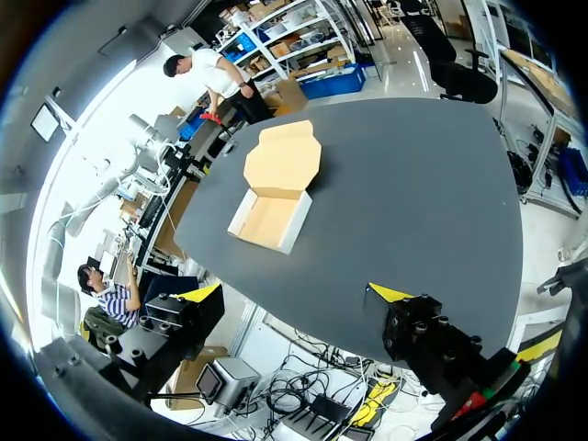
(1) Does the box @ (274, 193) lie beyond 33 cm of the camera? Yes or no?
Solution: Yes.
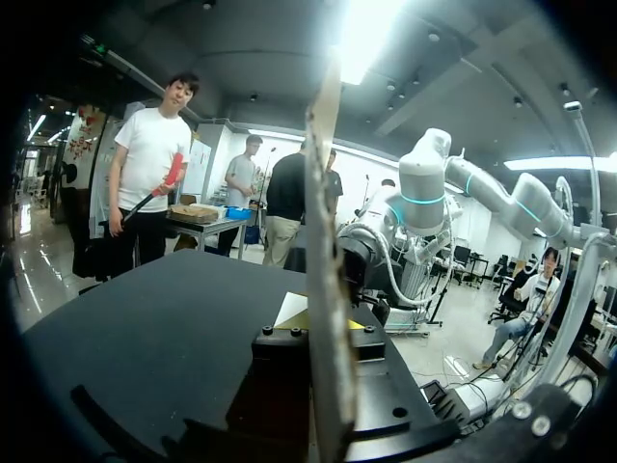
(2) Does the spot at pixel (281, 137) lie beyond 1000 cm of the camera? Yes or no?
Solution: No.
